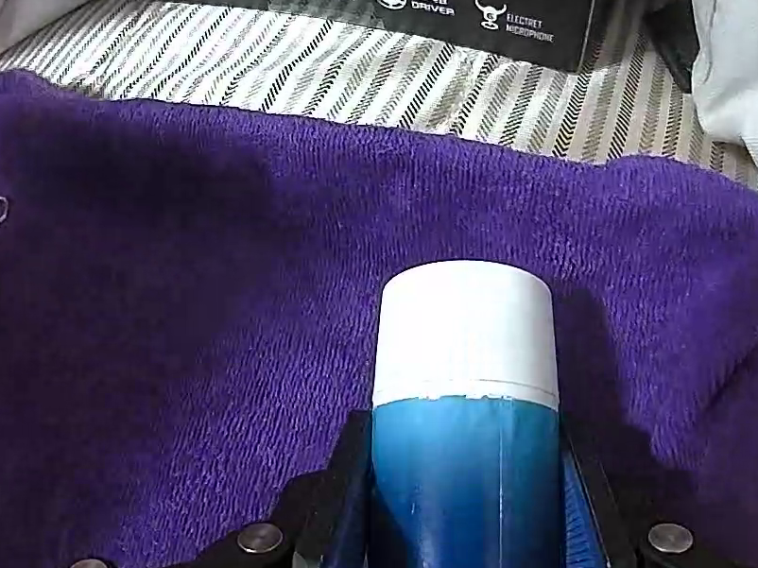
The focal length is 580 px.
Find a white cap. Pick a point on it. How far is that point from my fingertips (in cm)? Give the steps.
Where the fingertips would meet: pixel (469, 440), depth ~ 12.9 cm
White cap: pixel (460, 325), depth ~ 10.2 cm
Ahead = object depth - fingertip depth = 10.2 - 12.9 = -2.7 cm
Right of the fingertips ~ -0.2 cm
Down from the fingertips ~ -2.9 cm
Straight-line distance = sqrt(ahead**2 + right**2 + down**2) = sqrt((-2.7)**2 + (-0.2)**2 + (-2.9)**2) = 4.0 cm
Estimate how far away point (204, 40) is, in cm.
19.4
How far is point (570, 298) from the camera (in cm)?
12.4
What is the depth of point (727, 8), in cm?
12.4
